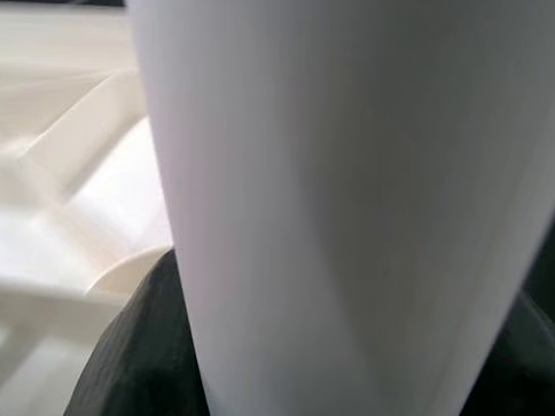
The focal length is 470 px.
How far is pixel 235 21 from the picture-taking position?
4.2cm

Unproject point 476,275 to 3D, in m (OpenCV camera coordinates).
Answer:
(0.024, 0.008, 0.056)

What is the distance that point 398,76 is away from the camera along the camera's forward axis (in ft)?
0.139

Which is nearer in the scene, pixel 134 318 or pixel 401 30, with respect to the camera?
pixel 401 30

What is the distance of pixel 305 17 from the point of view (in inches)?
1.60

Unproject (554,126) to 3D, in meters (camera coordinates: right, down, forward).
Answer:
(0.028, -0.008, 0.047)

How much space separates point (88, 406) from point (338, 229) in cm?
3.7

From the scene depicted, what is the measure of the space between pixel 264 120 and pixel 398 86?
0.013 metres

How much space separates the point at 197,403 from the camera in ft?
0.202

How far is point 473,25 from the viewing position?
0.040m

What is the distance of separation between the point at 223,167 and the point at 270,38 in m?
0.015

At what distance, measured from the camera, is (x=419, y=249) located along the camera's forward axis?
0.173 ft

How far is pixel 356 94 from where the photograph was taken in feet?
0.143

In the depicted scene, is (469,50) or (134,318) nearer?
(469,50)

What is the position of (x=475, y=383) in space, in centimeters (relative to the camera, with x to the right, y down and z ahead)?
(2.6, 2.3, 6.1)

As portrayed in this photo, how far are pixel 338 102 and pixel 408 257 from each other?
20 millimetres

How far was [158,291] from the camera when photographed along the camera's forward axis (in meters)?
0.066

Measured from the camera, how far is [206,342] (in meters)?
0.059
